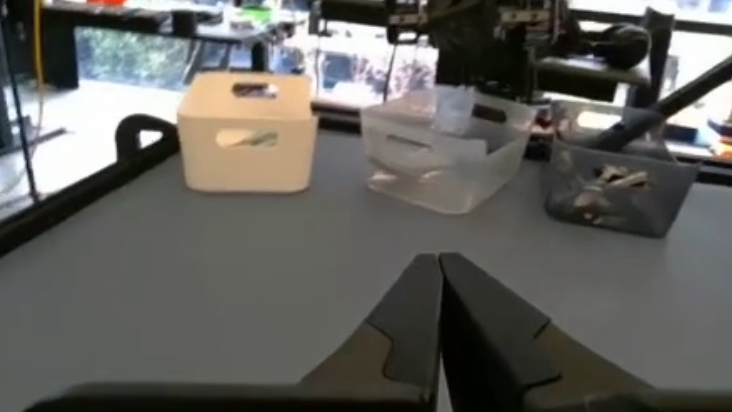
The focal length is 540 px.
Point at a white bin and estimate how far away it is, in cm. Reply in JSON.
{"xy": [244, 117], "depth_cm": 51.0}
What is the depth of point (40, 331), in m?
0.33
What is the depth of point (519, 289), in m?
0.43
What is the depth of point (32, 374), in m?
0.30
